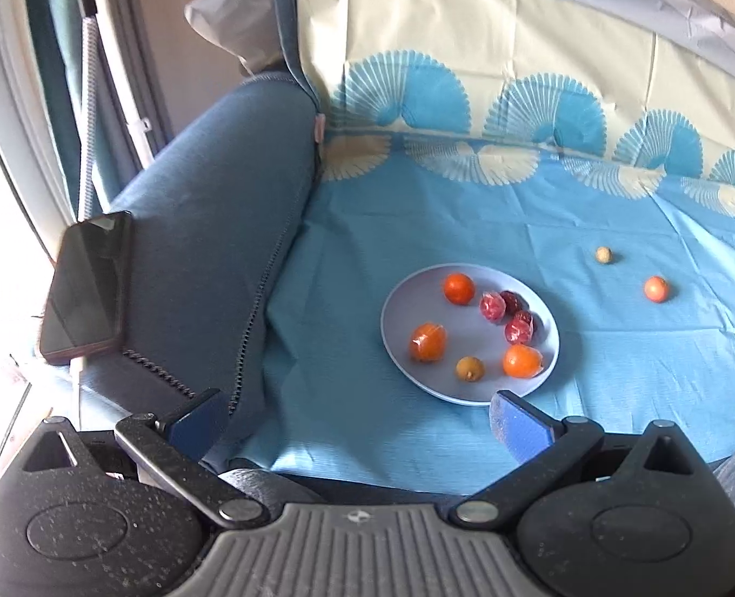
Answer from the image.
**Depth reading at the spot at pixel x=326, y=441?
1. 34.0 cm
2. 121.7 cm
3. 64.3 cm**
1

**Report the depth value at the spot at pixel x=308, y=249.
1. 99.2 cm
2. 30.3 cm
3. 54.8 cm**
3

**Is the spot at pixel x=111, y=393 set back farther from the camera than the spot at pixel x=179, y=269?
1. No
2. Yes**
1

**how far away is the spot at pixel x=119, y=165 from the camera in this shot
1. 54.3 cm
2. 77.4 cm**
2

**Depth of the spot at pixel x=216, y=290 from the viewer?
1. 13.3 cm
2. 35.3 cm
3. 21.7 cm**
2

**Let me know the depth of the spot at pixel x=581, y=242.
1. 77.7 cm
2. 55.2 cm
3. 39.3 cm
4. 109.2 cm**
2

